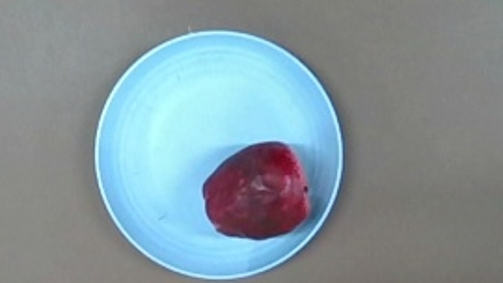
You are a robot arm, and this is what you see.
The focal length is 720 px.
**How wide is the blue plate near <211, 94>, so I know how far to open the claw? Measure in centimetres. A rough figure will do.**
around 20 cm

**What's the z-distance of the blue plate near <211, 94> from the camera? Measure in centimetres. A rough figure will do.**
around 59 cm

